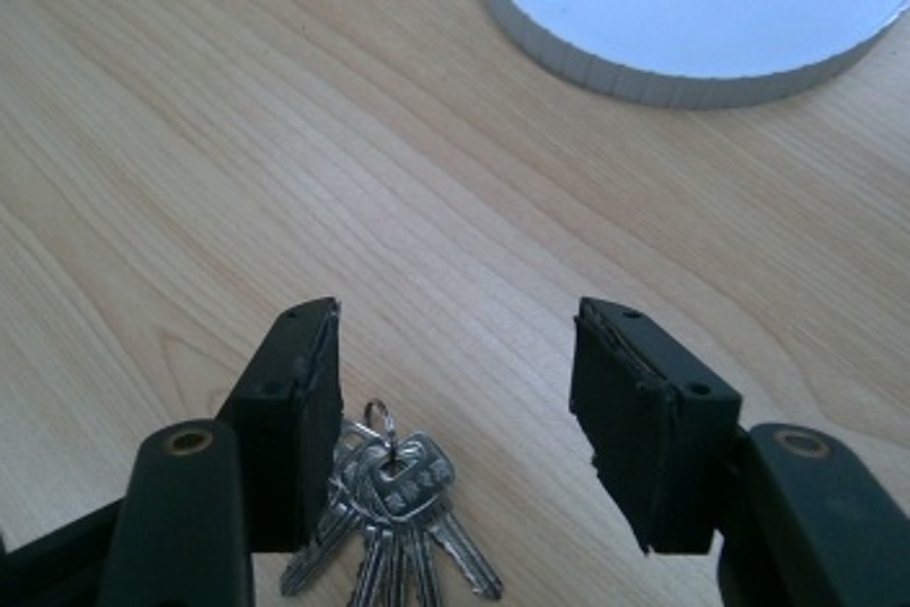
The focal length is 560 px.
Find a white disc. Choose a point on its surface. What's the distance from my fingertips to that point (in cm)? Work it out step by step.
Where the fingertips would meet: pixel (454, 342), depth ≈ 11.2 cm
White disc: pixel (660, 52), depth ≈ 19.4 cm
Ahead = object depth - fingertip depth = 19.4 - 11.2 = 8.2 cm
Right of the fingertips ≈ 7.8 cm
Down from the fingertips ≈ -9.6 cm
Straight-line distance = sqrt(ahead^2 + right^2 + down^2) = sqrt(8.2^2 + 7.8^2 + (-9.6)^2) = 14.8 cm
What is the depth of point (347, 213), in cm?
20.2
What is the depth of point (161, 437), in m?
0.07
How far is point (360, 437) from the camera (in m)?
0.18
